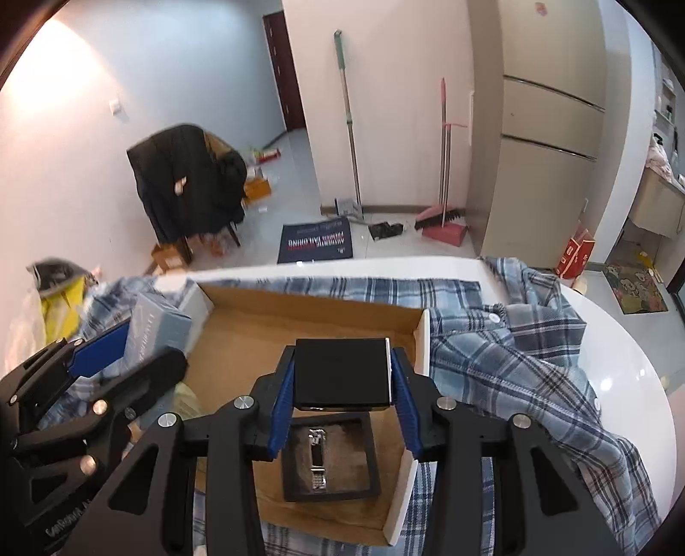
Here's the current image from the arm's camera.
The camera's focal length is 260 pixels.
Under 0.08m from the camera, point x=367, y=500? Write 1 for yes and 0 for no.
0
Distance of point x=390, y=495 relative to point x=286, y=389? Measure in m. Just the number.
0.139
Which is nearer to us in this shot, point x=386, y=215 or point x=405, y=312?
point x=405, y=312
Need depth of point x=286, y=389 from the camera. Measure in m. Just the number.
0.091
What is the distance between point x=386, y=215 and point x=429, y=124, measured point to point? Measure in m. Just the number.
0.647
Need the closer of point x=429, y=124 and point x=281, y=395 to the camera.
point x=281, y=395
